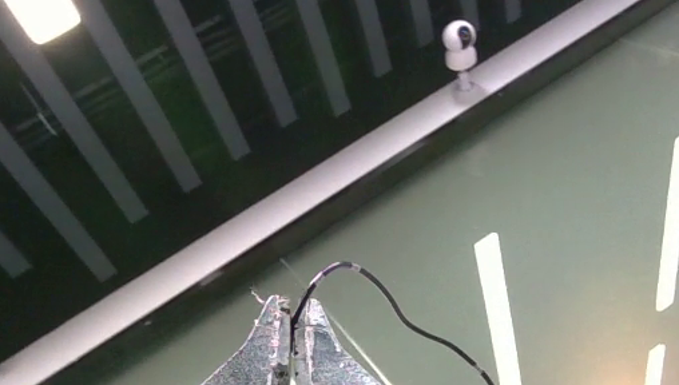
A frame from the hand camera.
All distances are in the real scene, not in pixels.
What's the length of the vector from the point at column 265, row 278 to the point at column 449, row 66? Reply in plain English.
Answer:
About 0.74 m apart.
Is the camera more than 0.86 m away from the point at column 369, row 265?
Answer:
yes
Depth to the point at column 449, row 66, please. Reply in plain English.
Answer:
The camera is 1.57 m from the point at column 449, row 66.
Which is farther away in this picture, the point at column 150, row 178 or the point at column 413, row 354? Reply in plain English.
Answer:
the point at column 150, row 178
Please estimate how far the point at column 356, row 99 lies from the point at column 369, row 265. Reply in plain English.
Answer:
Roughly 0.50 m in a straight line.
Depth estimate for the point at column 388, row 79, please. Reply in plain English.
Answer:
The point at column 388, row 79 sits about 1.63 m away.
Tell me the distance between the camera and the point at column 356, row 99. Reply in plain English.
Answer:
The camera is 1.59 m from the point at column 356, row 99.
